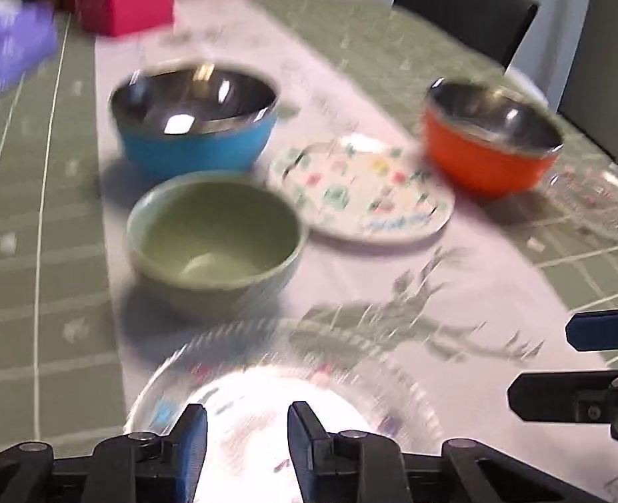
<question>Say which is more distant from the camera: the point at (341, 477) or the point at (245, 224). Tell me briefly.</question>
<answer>The point at (245, 224).</answer>
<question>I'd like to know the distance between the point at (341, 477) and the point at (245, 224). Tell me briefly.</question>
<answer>Roughly 228 mm in a straight line.</answer>
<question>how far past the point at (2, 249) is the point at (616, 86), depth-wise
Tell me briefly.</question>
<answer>Approximately 1920 mm.</answer>
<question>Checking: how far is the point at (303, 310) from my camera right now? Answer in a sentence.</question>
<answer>It's 298 mm away.</answer>
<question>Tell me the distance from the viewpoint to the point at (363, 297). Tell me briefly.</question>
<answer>About 312 mm from the camera.</answer>
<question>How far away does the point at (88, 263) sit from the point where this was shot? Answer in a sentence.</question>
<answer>It's roughly 308 mm from the lens.</answer>
